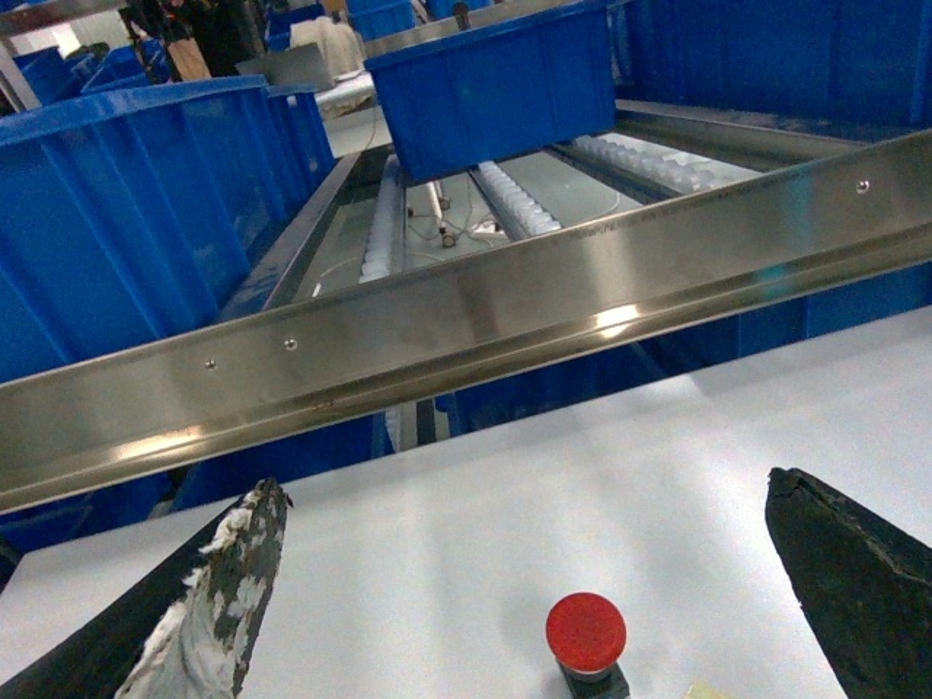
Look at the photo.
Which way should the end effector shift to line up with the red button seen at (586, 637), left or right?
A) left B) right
B) right
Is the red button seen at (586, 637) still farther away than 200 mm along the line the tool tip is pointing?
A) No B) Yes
A) No
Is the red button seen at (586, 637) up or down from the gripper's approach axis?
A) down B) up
A) down
